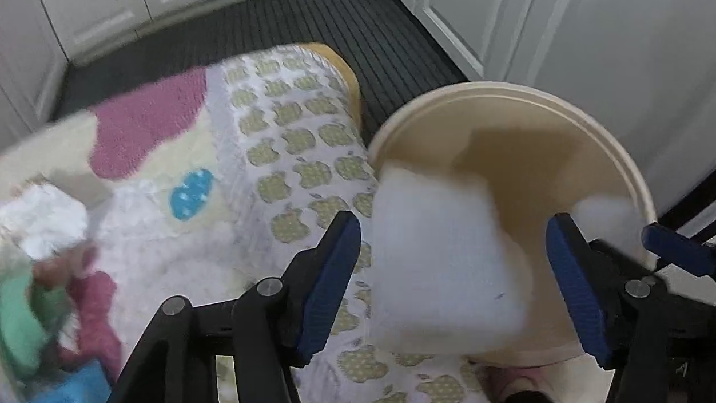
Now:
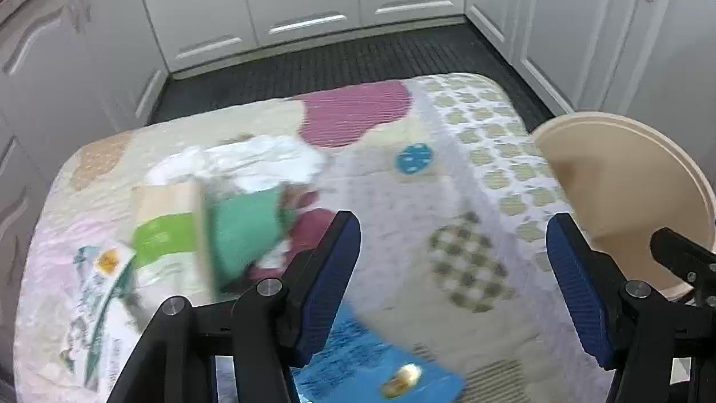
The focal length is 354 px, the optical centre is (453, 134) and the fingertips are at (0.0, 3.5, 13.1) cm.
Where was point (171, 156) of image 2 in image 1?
out of view
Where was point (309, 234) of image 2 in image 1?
[93, 306]
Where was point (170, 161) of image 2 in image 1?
out of view
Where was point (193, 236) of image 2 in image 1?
out of view
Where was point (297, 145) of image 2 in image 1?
[63, 195]
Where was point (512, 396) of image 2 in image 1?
out of view
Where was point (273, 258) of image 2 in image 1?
[68, 337]
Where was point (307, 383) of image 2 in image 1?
out of view
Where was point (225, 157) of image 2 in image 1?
[9, 218]
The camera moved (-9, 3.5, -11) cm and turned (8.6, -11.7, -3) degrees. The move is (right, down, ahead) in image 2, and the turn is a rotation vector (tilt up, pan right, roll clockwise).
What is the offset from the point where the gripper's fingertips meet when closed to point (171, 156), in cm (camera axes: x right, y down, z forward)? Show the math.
In image 1: out of view, so can't triangulate
Estimated depth: about 21.9 cm
Right of the camera: about -22.9 cm
Down from the camera: about 1.8 cm
Offset = (right, down, depth) - fingertips = (-22.9, 1.8, 21.9) - (0.0, 3.5, 13.1) = (-22.9, -1.7, 8.8) cm
Would closing now pinch that exact spot? no
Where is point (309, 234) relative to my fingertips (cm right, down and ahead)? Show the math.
In image 1: (93, 306)
Lens distortion: too large to triangulate
Estimated depth: about 24.0 cm
Right of the camera: about -10.8 cm
Down from the camera: about 7.5 cm
Offset = (right, down, depth) - fingertips = (-10.8, 7.5, 24.0) - (0.0, 3.5, 13.1) = (-10.8, 4.0, 10.9) cm
Would closing now pinch that exact spot? no
